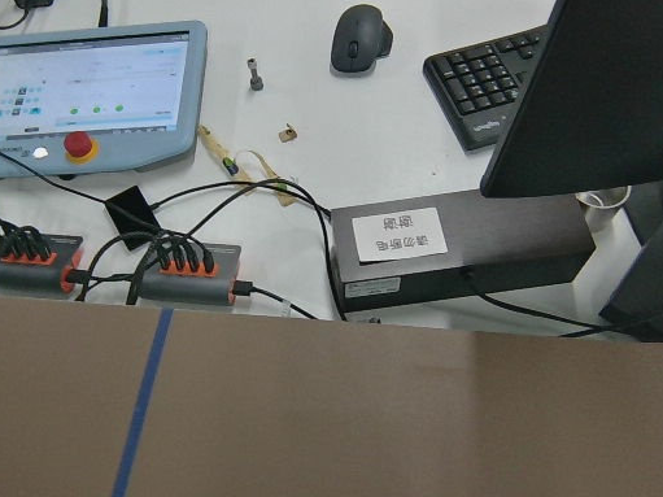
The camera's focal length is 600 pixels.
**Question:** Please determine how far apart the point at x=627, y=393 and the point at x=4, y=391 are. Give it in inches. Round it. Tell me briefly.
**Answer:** distance from the point at x=627, y=393 to the point at x=4, y=391 is roughly 18 in

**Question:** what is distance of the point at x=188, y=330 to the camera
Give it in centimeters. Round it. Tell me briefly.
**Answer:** The point at x=188, y=330 has a depth from the camera of 46 cm.

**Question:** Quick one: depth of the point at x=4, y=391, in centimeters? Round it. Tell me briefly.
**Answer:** Relative to the camera, the point at x=4, y=391 sits at a depth of 43 cm.

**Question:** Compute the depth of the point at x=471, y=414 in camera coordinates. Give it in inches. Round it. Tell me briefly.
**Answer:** The distance from the camera to the point at x=471, y=414 is 17 in.

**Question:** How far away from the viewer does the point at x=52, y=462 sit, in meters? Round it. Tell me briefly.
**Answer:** From where the picture was taken, the point at x=52, y=462 is about 0.41 m away.

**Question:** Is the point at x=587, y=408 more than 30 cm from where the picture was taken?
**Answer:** Yes

